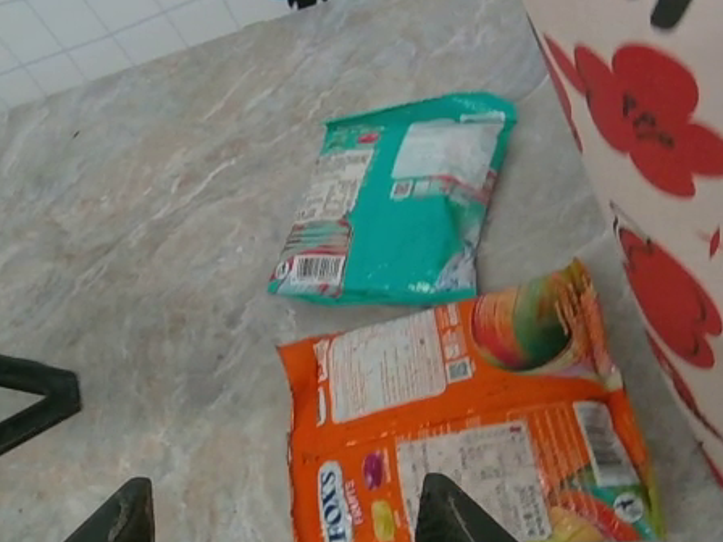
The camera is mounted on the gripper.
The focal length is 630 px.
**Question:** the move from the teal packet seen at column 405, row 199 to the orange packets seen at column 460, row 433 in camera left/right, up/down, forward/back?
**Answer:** Right 0.006 meters, down 0.117 meters and back 0.089 meters.

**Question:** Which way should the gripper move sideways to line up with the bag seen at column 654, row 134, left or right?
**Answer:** Right.

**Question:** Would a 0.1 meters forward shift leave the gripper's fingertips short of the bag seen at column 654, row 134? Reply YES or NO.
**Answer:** NO.

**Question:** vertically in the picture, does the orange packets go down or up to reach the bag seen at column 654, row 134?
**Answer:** Up.

